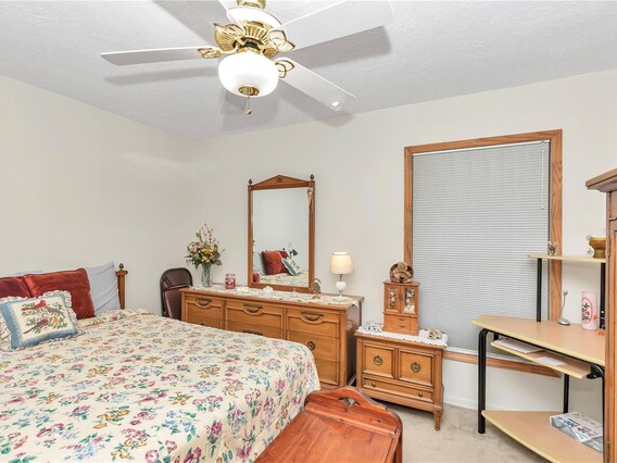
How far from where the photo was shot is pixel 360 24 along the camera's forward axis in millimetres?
1265

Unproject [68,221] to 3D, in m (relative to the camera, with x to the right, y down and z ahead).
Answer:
(-2.08, -0.09, 2.74)

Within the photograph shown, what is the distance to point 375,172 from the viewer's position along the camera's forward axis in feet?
10.3

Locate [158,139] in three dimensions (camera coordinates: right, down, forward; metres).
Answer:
(-1.69, -1.03, 3.59)

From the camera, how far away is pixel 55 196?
2646 millimetres

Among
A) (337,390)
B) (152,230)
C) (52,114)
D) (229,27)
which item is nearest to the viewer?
(229,27)

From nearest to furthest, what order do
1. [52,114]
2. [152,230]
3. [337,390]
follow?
[337,390]
[52,114]
[152,230]

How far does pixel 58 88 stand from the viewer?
2534mm

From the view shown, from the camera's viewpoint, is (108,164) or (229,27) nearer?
(229,27)

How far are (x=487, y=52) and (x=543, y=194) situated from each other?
117 cm

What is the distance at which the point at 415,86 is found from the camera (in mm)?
2614

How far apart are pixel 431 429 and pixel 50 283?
300 centimetres

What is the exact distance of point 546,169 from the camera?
260 centimetres

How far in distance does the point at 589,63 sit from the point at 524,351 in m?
1.98

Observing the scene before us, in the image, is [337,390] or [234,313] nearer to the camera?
[337,390]

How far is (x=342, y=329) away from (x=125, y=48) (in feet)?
8.30

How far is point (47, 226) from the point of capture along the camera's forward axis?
259 centimetres

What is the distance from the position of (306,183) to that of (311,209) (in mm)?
276

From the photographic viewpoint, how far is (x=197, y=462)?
1162 millimetres

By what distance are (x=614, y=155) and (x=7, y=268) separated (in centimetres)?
448

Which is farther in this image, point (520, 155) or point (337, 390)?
point (520, 155)

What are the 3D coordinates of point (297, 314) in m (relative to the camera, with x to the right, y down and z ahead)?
(-0.11, 0.74, 2.91)

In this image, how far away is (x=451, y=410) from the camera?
271cm
